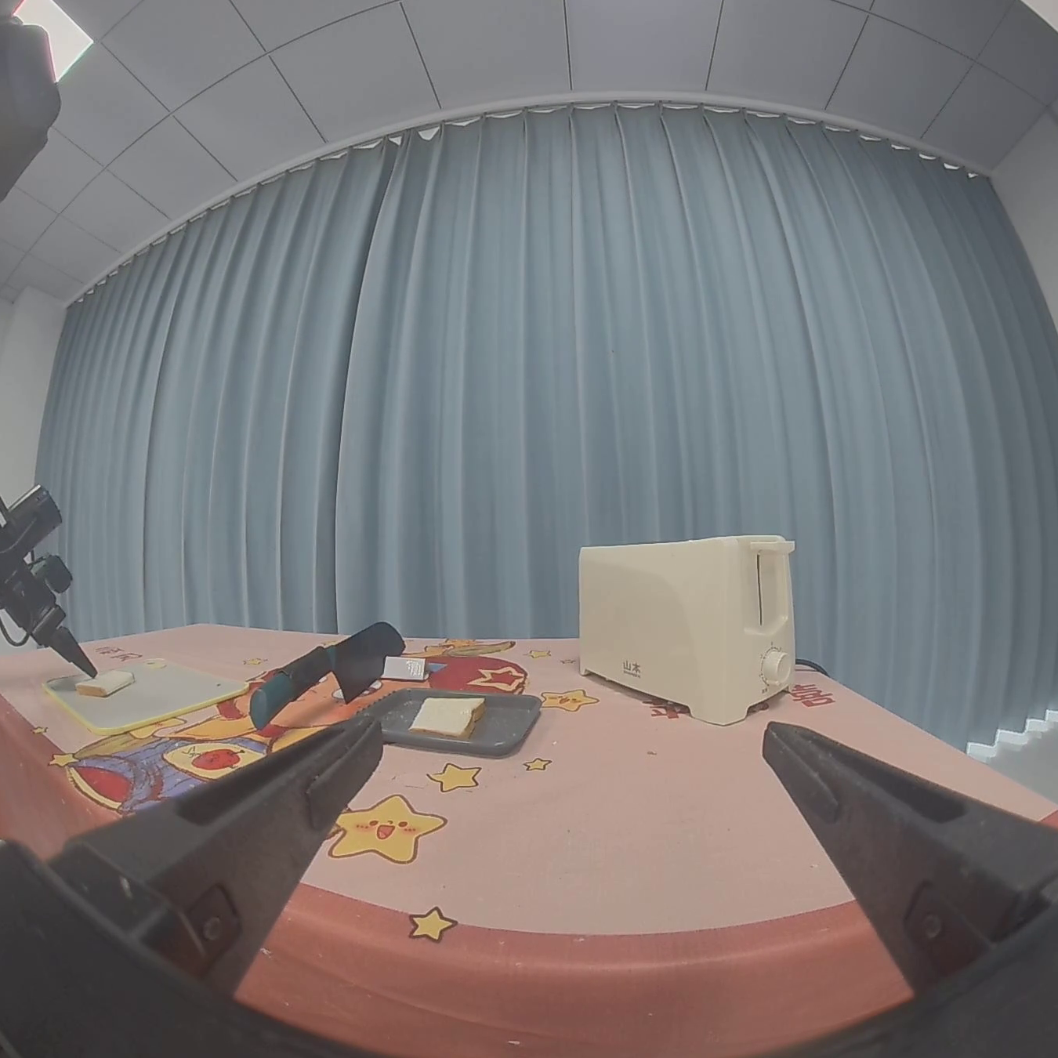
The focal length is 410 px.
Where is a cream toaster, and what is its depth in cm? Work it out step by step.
Location: (693, 625)
Edge pixels: (686, 541), (687, 707)
Span in the image = sqrt((687 - 686)**2 + (707 - 541)**2) = 166 px
Actual span ~ 15.0 cm
Depth = focal length * actual span / span in the image = 410 * 15.0 / 166 = 37.0 cm
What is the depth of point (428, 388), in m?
1.29
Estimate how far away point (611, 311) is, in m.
1.26
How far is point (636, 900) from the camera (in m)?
0.14
